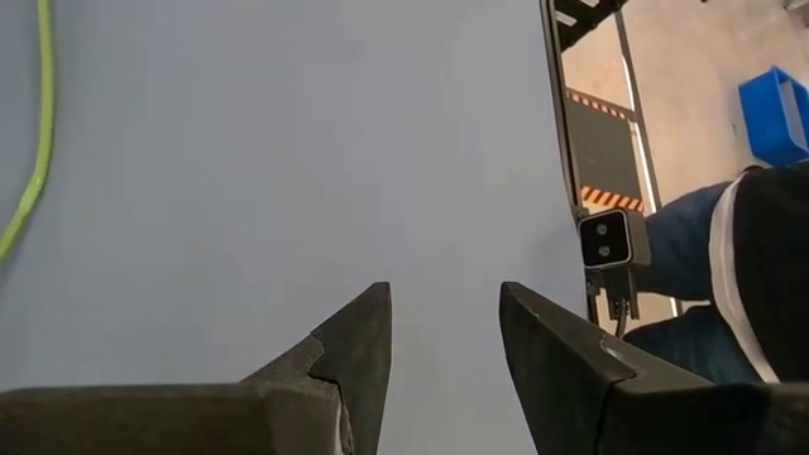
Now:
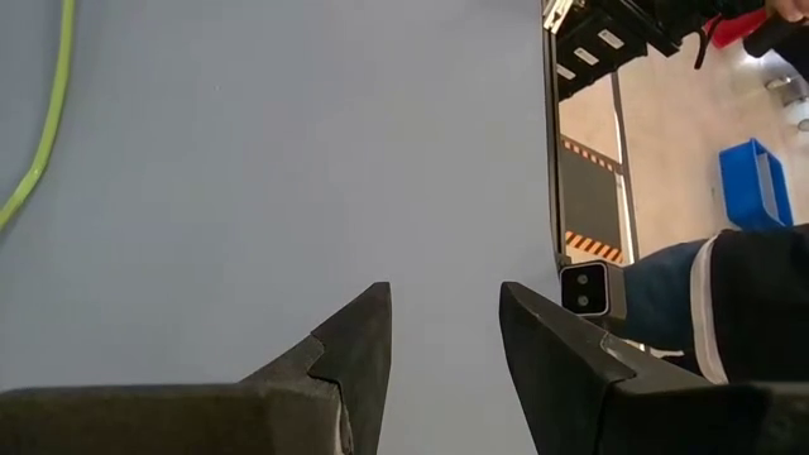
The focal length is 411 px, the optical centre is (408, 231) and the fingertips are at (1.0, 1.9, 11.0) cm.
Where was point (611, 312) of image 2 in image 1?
[634, 259]
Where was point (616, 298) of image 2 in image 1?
[638, 246]
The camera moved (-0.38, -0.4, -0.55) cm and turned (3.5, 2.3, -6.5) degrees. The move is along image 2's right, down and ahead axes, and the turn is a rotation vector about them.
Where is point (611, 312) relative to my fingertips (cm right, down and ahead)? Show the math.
Same point in image 1: (634, 259)
Lens distortion: small
Corrected for the turn = (634, 259) rotated by (-3.5, -2.3, 6.5) degrees = (609, 308)
Disparity in y = 308 - 312 = -4 px, too small to triangulate
Depth by eye ≈ 31.8 cm
Right of the camera = (x - centre x) * depth / focal length = (611 - 408) * 31.8 / 411 = 15.7 cm
Down from the camera = (y - centre y) * depth / focal length = (312 - 231) * 31.8 / 411 = 6.3 cm
Offset = (right, down, depth) - fingertips = (15.7, 6.3, 31.8) - (1.0, 1.9, 11.0) = (14.7, 4.4, 20.8) cm
Between the fingers? no
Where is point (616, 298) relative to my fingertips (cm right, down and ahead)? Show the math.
Same point in image 1: (638, 246)
Lens distortion: small
Corrected for the turn = (638, 246) rotated by (-3.5, -2.3, 6.5) degrees = (614, 295)
Disparity in y = 295 - 298 = -3 px, too small to triangulate
Depth by eye ≈ 32.6 cm
Right of the camera = (x - centre x) * depth / focal length = (616 - 408) * 32.6 / 411 = 16.5 cm
Down from the camera = (y - centre y) * depth / focal length = (298 - 231) * 32.6 / 411 = 5.3 cm
Offset = (right, down, depth) - fingertips = (16.5, 5.3, 32.6) - (1.0, 1.9, 11.0) = (15.5, 3.4, 21.6) cm
Between the fingers? no
